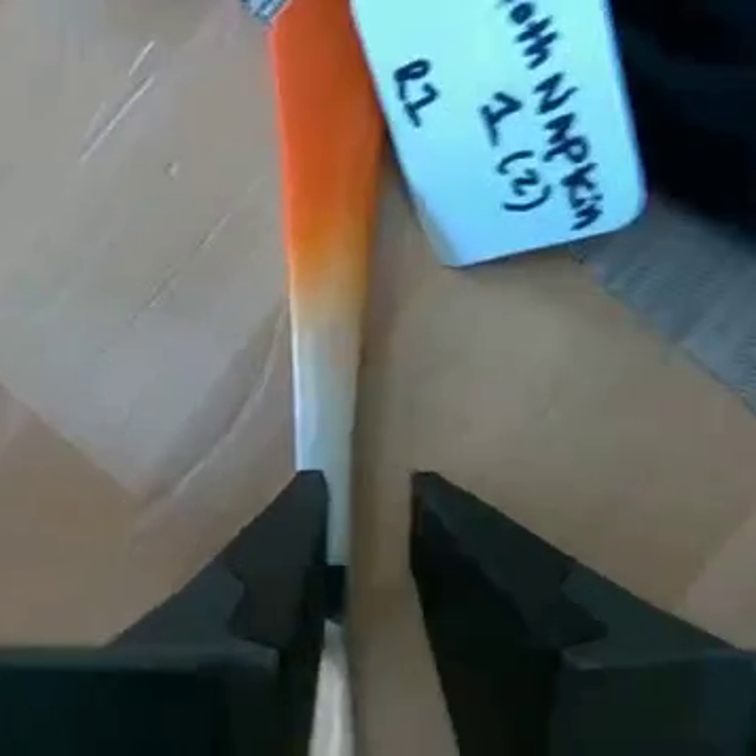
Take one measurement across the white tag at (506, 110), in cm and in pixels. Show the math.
True size ≈ 3.4 cm
Endpoints: (393, 133), (623, 87)
Apparent size = √((623 − 393)² + (133 − 87)²) = 235 px
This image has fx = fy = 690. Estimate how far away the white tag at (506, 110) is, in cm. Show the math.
Depth = focal length × true size / apparent size = 690 × 3.4 / 235 = 10.0 cm
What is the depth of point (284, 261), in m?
0.123
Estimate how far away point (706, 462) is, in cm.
11.7
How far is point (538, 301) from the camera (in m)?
0.120
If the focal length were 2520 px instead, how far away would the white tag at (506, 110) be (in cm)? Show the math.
Depth = focal length × true size / apparent size = 2520 × 3.4 / 235 = 36.5 cm
